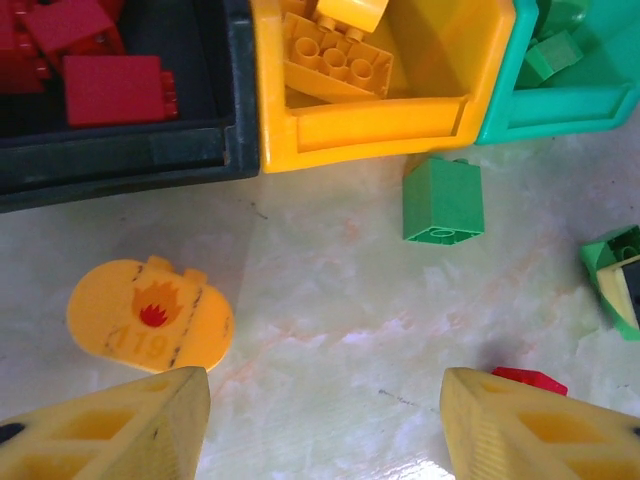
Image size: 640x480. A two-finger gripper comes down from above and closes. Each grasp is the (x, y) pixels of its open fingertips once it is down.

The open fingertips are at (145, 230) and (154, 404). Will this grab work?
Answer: Yes

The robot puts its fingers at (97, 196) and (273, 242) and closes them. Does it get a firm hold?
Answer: No

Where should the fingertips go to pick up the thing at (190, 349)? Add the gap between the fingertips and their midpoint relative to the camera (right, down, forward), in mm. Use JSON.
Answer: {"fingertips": [[157, 239], [162, 390]], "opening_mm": 67, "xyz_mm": [-72, 33, 177]}

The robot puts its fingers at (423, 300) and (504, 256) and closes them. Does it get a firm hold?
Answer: No

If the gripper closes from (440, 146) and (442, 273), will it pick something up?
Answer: No

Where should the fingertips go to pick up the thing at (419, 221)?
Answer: [[372, 205], [487, 204]]

